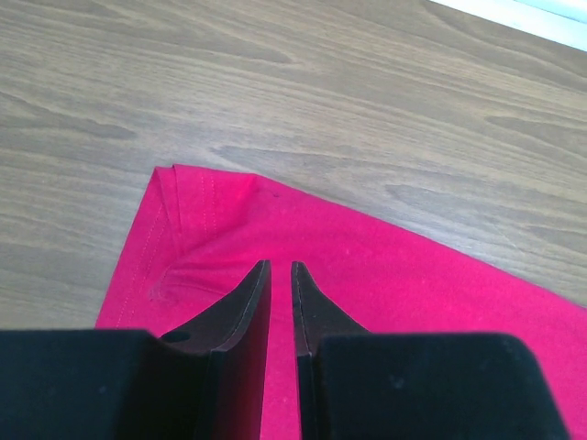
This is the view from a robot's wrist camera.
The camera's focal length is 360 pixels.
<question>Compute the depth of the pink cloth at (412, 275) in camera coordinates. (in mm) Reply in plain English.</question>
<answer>The depth of the pink cloth at (412, 275) is 253 millimetres.</answer>
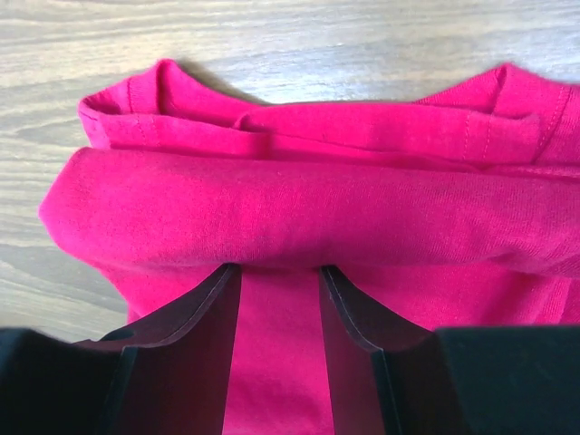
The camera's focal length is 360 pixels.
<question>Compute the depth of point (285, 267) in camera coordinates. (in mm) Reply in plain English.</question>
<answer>The depth of point (285, 267) is 143 millimetres.</answer>
